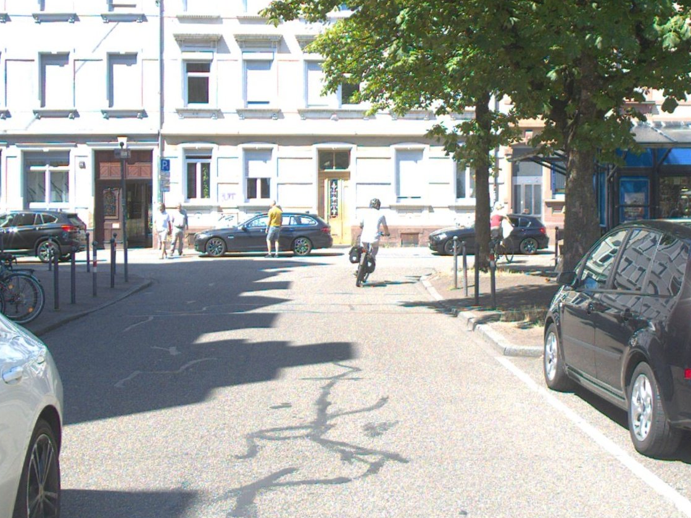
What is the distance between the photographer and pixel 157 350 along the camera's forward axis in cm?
1205

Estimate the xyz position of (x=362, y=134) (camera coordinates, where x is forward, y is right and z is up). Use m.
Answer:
(39.33, 0.68, 4.68)

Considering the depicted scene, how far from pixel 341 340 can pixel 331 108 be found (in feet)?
90.2

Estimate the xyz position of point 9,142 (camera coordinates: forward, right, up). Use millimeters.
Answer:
(39117, -13081, 4342)

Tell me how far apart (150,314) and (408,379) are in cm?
758

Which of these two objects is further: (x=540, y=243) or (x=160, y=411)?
(x=540, y=243)

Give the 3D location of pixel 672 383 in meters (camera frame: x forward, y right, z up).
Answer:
(6.39, 2.11, -0.77)

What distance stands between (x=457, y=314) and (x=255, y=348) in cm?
488

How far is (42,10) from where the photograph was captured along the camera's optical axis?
1539 inches

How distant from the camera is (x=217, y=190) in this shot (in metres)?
39.4

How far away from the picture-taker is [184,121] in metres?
39.3

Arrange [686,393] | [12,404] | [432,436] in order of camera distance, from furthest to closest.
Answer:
[432,436], [686,393], [12,404]

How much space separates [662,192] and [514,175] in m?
18.8

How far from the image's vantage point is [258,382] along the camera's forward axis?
9.59m

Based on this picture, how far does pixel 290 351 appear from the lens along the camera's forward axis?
38.6 feet

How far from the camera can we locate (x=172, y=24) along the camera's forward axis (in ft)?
128

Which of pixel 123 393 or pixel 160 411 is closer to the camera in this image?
pixel 160 411

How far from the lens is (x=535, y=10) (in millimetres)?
14141

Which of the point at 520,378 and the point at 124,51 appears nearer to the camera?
the point at 520,378

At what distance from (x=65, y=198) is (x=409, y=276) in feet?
67.1

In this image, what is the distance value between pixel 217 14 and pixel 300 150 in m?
6.02

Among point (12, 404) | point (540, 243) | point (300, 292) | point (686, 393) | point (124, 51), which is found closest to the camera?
point (12, 404)

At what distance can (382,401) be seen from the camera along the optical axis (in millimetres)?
8574
